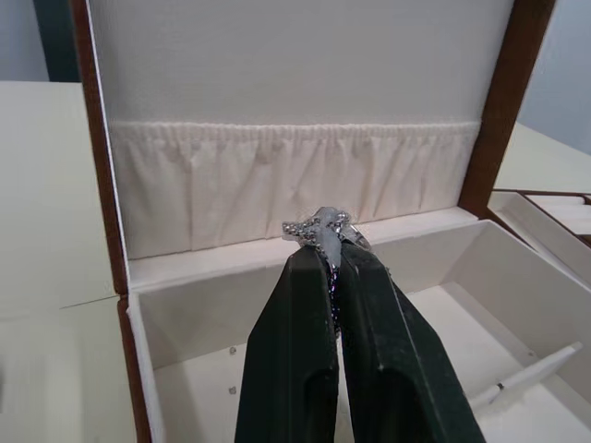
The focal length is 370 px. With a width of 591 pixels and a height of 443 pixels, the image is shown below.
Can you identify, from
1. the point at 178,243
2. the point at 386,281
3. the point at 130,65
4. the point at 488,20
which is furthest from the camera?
the point at 488,20

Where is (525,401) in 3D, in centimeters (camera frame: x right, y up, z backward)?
(12.1, -9.6, -19.1)

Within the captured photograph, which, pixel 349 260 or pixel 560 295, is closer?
pixel 349 260

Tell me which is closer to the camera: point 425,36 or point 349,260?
point 349,260

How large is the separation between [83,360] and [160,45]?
0.510ft

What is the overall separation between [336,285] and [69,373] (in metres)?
0.16

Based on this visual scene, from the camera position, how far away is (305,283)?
0.07 m

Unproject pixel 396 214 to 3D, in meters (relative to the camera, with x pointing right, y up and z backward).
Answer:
(0.064, 0.004, -0.233)

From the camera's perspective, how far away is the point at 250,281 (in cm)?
17.0

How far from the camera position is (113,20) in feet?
0.43

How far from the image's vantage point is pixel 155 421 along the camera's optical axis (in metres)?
0.11

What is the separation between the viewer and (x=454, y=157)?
9.38 inches

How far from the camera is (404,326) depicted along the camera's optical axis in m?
0.07

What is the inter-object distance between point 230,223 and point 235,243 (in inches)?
0.49

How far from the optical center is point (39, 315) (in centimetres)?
20.1

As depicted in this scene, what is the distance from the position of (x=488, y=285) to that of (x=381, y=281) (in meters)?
0.20

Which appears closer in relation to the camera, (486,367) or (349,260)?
(349,260)

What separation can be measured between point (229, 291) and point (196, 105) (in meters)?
0.08

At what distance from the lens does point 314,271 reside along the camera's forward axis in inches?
3.08

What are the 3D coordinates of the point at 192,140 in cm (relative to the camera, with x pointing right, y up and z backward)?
(-4.5, 3.4, -15.8)

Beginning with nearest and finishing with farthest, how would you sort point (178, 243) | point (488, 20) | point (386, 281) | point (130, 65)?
point (386, 281)
point (130, 65)
point (178, 243)
point (488, 20)

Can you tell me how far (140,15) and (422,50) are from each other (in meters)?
0.14

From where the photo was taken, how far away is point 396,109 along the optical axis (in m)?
0.20
